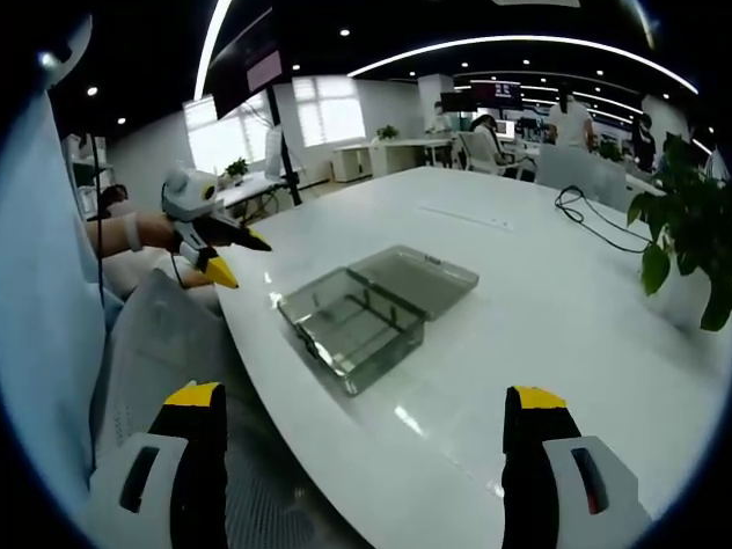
1. Please tell me the depth of the point at (302, 146) as seen from the camera. Report lengths in cm.
approx. 437.6 centimeters
2. Work out how far the box located at (346, 324) is from the camera's viewpoint. Report lengths in cm.
approx. 32.3 centimeters
3. So how much further back is the point at (244, 263) than the point at (243, 409), then in cm?
approx. 31.2 centimeters
4. Can you tell me whether the point at (389, 390) or the point at (463, 109) is closer to the camera?
the point at (389, 390)
5. How far off is the point at (488, 211) from whoever took this picture in cm?
approx. 60.0 centimeters
